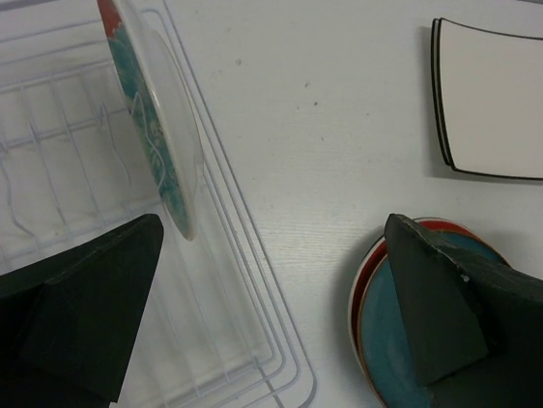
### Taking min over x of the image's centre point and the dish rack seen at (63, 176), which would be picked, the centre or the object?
the object

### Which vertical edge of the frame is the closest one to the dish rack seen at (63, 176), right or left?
left

